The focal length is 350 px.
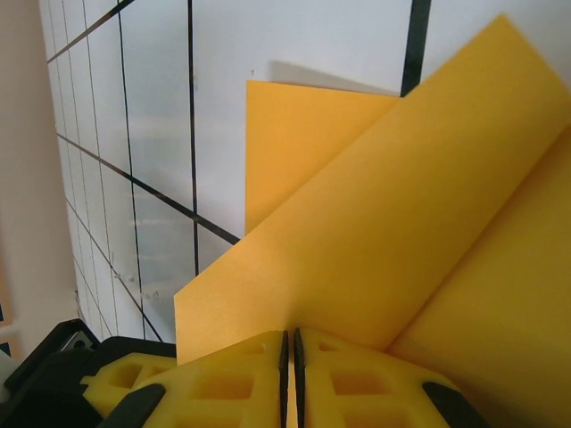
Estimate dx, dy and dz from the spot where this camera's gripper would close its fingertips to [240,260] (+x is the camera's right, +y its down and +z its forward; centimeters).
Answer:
(-1.5, -2.2, 0.5)

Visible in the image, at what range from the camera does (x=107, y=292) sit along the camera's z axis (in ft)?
1.219

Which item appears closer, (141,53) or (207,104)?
(207,104)

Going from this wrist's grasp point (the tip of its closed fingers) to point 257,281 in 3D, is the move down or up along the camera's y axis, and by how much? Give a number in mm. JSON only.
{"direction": "up", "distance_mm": 17}

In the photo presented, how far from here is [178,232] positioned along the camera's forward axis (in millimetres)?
175

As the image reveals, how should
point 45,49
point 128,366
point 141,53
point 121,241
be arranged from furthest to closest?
point 45,49 → point 121,241 → point 141,53 → point 128,366

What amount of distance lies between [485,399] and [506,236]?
1.17 inches

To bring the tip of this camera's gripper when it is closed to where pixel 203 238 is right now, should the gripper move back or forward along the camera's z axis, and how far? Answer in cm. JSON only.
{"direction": "forward", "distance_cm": 5.8}

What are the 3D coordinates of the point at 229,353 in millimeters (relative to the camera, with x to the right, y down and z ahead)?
(-12, 29, 75)

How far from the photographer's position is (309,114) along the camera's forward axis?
0.280 feet

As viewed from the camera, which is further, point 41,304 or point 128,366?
point 41,304

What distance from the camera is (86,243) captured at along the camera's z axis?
0.441 metres

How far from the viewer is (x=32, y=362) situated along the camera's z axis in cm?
14.1

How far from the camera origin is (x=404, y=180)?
6.5 centimetres

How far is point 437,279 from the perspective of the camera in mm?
64

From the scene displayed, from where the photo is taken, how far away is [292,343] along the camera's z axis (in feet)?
0.304

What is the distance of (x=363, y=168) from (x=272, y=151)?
3.5 cm

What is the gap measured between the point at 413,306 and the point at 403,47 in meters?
0.049

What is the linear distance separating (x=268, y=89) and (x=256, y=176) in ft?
0.081

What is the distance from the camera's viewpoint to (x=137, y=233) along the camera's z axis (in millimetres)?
237

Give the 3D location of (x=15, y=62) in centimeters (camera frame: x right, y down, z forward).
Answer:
(-39.5, -22.7, 51.1)

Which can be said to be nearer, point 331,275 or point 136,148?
point 331,275

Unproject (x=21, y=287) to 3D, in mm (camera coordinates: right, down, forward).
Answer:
(-451, 120, 597)

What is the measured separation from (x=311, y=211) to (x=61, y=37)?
43.1 cm

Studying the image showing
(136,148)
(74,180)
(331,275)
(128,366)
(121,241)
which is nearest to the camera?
(331,275)

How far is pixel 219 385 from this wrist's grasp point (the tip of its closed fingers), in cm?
2.9

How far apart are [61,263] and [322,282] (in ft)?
2.216
